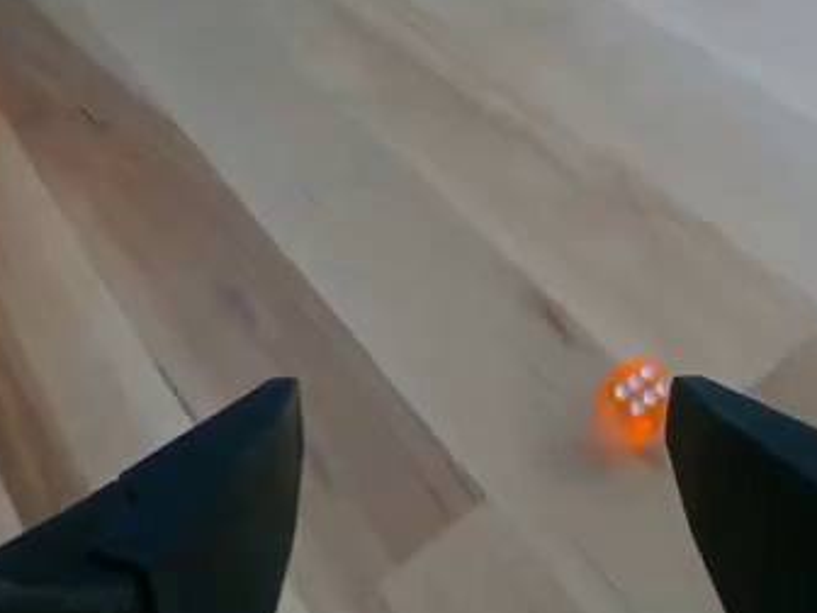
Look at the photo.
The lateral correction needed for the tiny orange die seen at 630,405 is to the right.
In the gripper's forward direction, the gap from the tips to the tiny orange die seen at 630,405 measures 5.7cm.
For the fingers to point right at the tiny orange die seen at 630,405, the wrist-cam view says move down.
